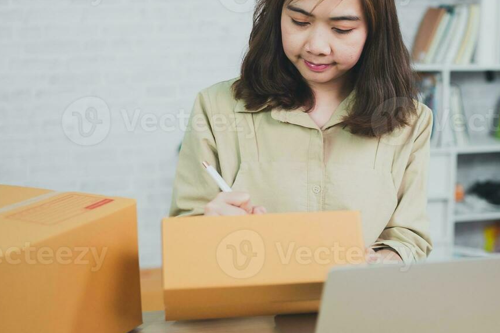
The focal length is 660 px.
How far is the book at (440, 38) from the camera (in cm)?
319.1
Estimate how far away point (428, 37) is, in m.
3.238
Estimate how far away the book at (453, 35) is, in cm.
317.6
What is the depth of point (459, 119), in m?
3.262
